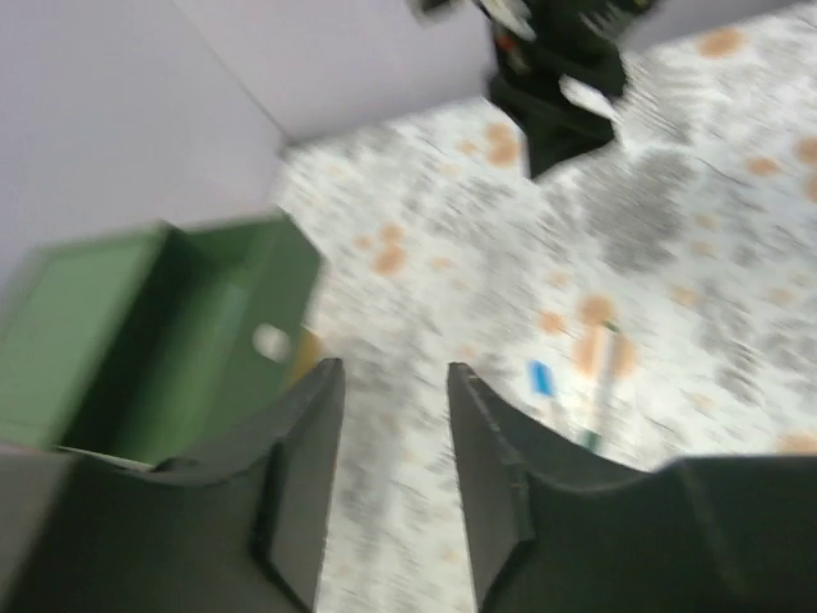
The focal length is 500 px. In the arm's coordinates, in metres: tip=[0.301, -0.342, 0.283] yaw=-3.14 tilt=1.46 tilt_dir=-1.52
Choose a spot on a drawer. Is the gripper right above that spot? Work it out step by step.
Drawer: at (192, 346)
Where the gripper would land: (556, 521)
Error right in the image ≈ -0.231 m
Error up in the image ≈ 0.118 m
Image right, in the arm's axes = (cos(yaw), sin(yaw)) = (cos(-3.14), sin(-3.14)) = (-1.000, -0.002)
Image up, in the arm's axes = (-sin(yaw), cos(yaw)) = (0.002, -1.000)
Move = error right × image right + error up × image up = -0.231 × (-1.000, -0.002) + 0.118 × (0.002, -1.000) = (0.231, -0.118) m
Goal = tip + move = (0.301, -0.342) + (0.231, -0.118) = (0.532, -0.460) m
Length of the move = √(0.231² + (-0.118)²) = 0.259 m
Lined up (within 0.02 m)? 0.259 ≥ 0.02, so no
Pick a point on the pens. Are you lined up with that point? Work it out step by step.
Pens: at (599, 385)
Where the gripper would land: (556, 521)
Error right in the image ≈ 0.048 m
Error up in the image ≈ 0.095 m
Image right, in the arm's axes = (cos(yaw), sin(yaw)) = (cos(-3.14), sin(-3.14)) = (-1.000, -0.002)
Image up, in the arm's axes = (-sin(yaw), cos(yaw)) = (0.002, -1.000)
Move = error right × image right + error up × image up = 0.048 × (-1.000, -0.002) + 0.095 × (0.002, -1.000) = (-0.048, -0.095) m
Goal = tip + move = (0.301, -0.342) + (-0.048, -0.095) = (0.253, -0.437) m
Length of the move = √((-0.048)² + (-0.095)²) = 0.106 m
Lined up (within 0.02 m)? 0.106 ≥ 0.02, so no
